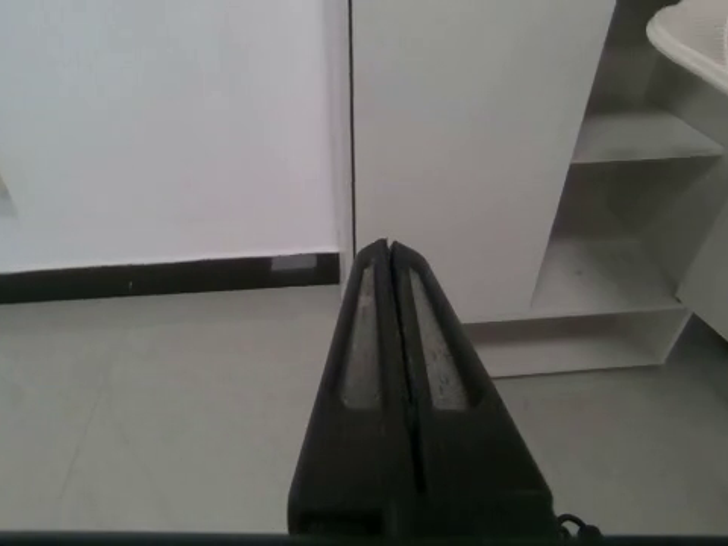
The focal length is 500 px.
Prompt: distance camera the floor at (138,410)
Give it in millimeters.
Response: 650mm

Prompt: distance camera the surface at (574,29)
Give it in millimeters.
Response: 417mm

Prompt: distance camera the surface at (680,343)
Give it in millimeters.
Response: 770mm

